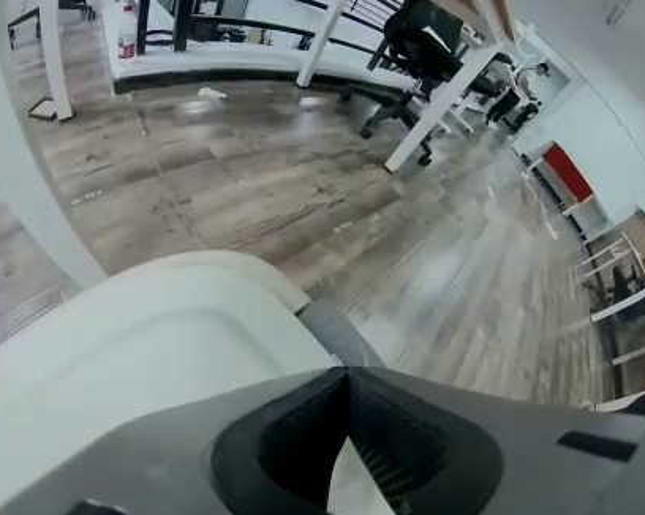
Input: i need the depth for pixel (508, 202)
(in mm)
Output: 1679 mm
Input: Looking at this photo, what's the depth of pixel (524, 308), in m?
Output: 1.007 m
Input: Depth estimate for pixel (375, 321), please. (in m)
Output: 0.643 m
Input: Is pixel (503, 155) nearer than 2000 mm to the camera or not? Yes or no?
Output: No
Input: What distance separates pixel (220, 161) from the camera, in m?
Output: 0.696 m
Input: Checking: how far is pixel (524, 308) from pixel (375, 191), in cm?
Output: 100.9 cm
